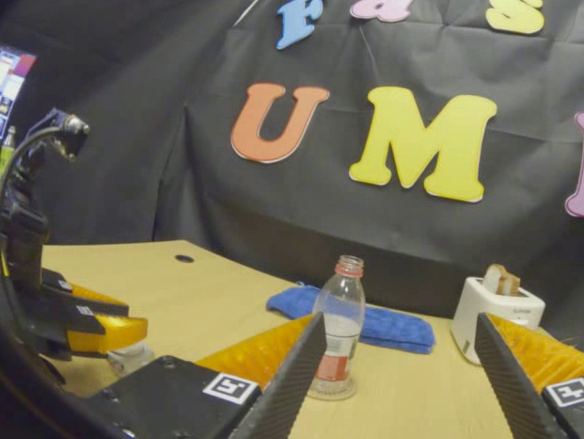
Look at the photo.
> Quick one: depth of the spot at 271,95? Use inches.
About 38.2 in.
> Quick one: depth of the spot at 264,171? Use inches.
About 36.4 in.
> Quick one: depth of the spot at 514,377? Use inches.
About 2.8 in.
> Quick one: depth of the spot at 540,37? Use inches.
About 19.6 in.
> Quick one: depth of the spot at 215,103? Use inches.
About 42.6 in.
